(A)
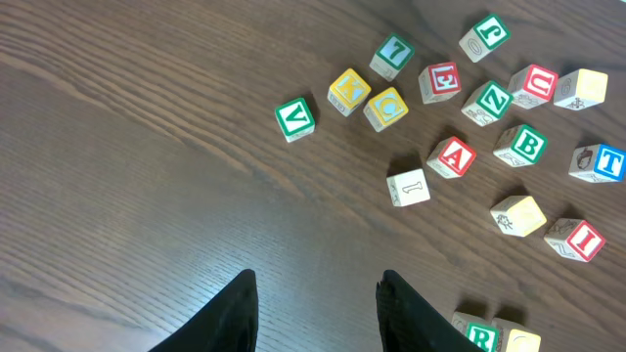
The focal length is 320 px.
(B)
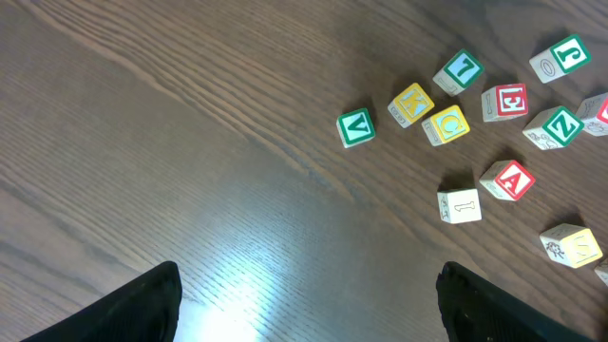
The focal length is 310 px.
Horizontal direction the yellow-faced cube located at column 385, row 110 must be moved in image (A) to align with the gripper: left.
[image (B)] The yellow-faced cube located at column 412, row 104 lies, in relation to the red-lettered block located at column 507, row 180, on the left side of it in the image.
